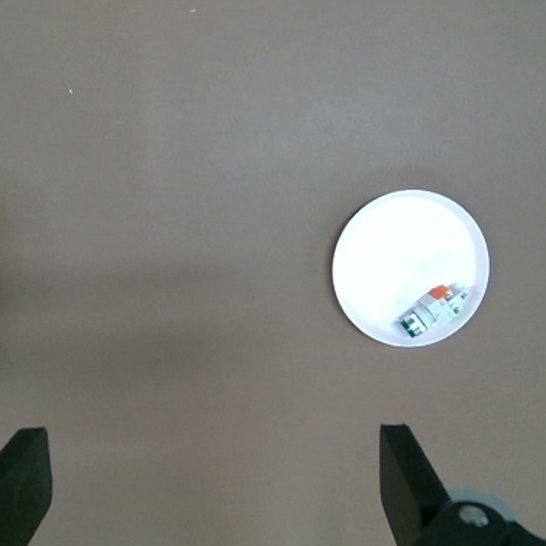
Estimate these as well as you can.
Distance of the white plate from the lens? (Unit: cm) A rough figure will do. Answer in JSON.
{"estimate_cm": 66}
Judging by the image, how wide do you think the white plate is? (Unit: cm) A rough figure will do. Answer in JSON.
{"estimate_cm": 18}
